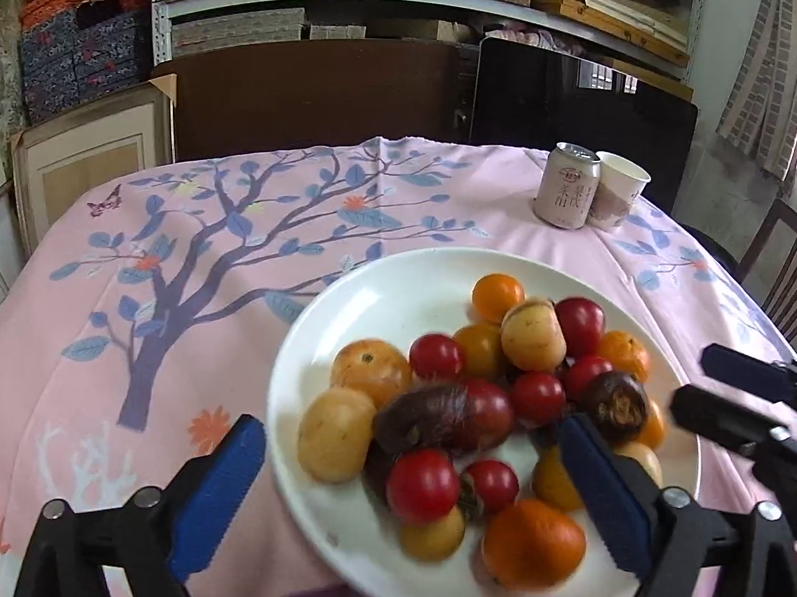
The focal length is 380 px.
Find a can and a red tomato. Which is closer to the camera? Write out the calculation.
Can: pixel (569, 182), depth ≈ 37.1 cm
Red tomato: pixel (435, 356), depth ≈ 19.4 cm
Comparison: 19.4 < 37.1
Closer to the camera: red tomato
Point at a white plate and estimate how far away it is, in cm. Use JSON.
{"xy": [401, 298], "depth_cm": 26.3}
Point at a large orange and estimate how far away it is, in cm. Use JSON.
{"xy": [534, 545], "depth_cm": 12.3}
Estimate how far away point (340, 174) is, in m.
0.43
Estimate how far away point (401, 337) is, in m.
0.25
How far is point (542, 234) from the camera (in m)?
0.39
